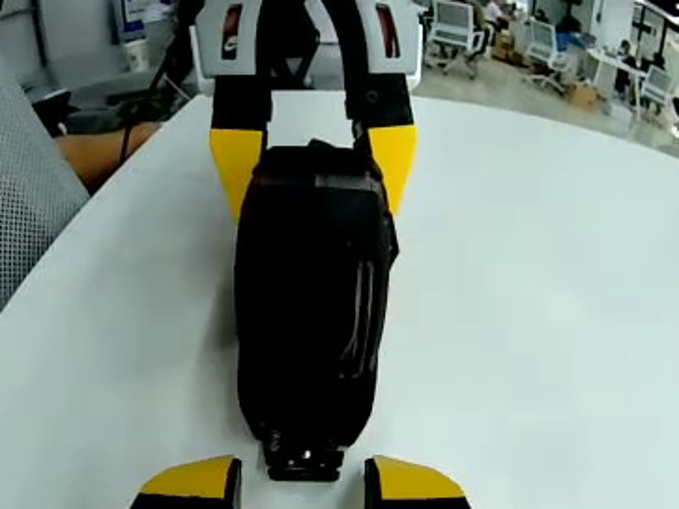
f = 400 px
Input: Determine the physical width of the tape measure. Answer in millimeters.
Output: 46
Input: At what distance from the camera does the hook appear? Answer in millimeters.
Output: 122
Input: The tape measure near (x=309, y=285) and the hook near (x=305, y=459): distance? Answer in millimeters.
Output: 61
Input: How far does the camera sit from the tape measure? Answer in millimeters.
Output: 112
